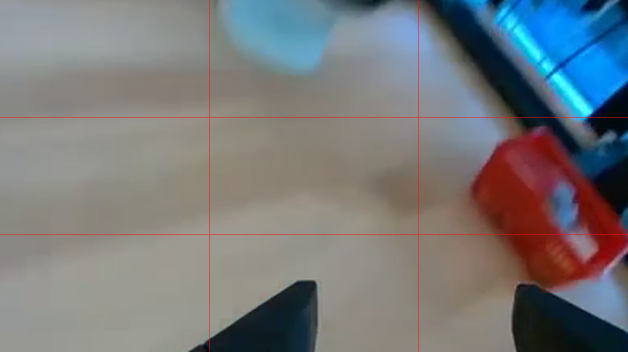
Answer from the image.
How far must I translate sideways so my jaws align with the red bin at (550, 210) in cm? 15.8 cm to the right.
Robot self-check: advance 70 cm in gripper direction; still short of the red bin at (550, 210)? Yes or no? No.
